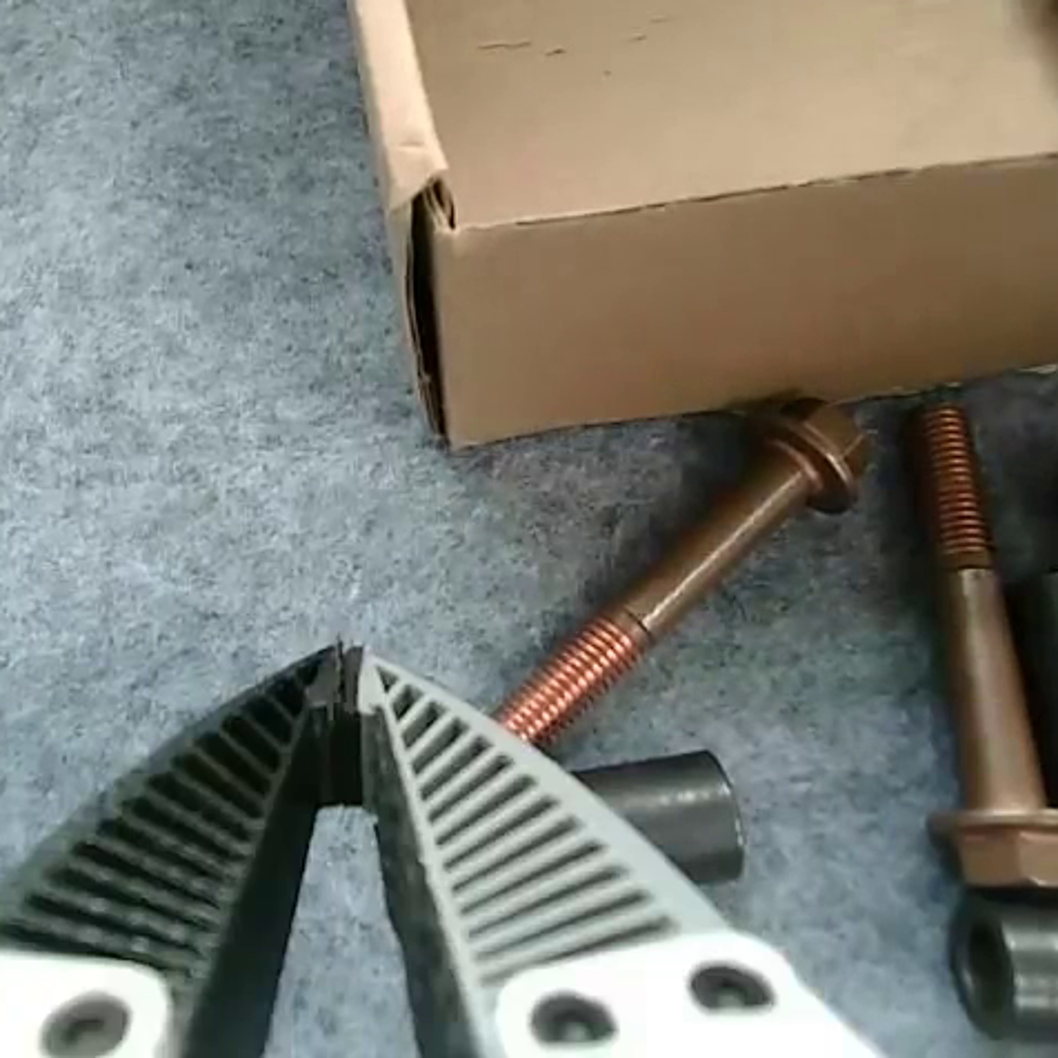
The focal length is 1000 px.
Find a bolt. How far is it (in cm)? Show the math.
Location: (699, 559)
Edges: (592, 702), (841, 409)
Span in pixels = √((841 − 592)² + (702 − 409)²) = 385 px
Real span ≈ 5.7 cm
Distance = focal length × real span / span in pixels = 1000 × 5.7 / 385 = 14.8 cm
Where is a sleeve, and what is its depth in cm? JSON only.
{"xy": [1032, 970], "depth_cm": 12.1}
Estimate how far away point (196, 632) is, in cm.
15.8
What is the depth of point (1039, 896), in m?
0.127
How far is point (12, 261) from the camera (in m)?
0.186
